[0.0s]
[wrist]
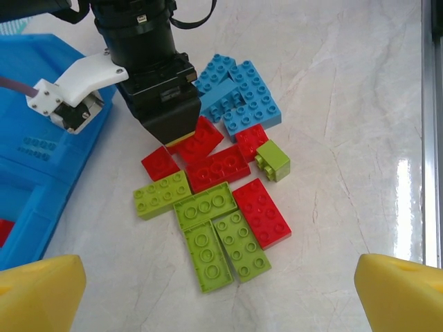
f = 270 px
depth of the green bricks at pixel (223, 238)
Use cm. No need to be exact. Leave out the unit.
27
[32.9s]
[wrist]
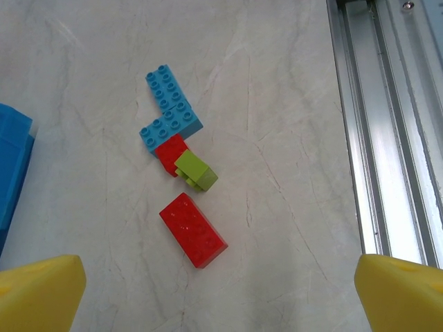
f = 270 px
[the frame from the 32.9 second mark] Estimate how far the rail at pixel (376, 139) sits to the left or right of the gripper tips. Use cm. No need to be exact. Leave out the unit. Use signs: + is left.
-15
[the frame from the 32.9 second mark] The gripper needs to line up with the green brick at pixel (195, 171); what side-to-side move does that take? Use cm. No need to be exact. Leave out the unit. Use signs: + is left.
2
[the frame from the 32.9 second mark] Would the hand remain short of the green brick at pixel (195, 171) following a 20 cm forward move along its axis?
No
